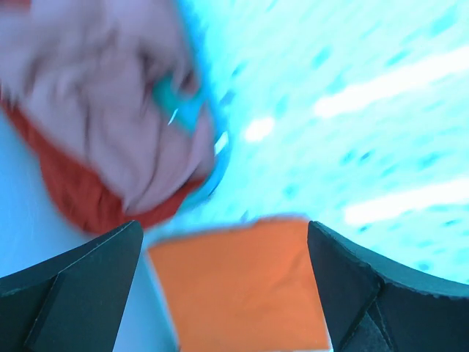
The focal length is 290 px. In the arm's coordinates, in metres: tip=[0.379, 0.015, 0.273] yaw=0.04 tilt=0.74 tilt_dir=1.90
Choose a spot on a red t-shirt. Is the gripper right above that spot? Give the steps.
Red t-shirt: pixel (78, 194)
Where the gripper would land: (278, 171)
Gap right in the picture ~ -0.238 m
Gap up in the picture ~ -0.025 m
Picture right, in the arm's axes = (cos(yaw), sin(yaw)) = (cos(0.04), sin(0.04)) = (0.999, 0.040)
Picture up, in the arm's axes = (-sin(yaw), cos(yaw)) = (-0.040, 0.999)
Move = gap right * picture right + gap up * picture up = -0.238 * (0.999, 0.040) + (-0.025) * (-0.040, 0.999) = (-0.237, -0.034) m
Target = tip + move = (0.379, 0.015) + (-0.237, -0.034) = (0.142, -0.019) m
Length of the move = sqrt((-0.237)**2 + (-0.034)**2) = 0.239 m
Lined up (within 0.02 m)? 0.239 >= 0.02, so no
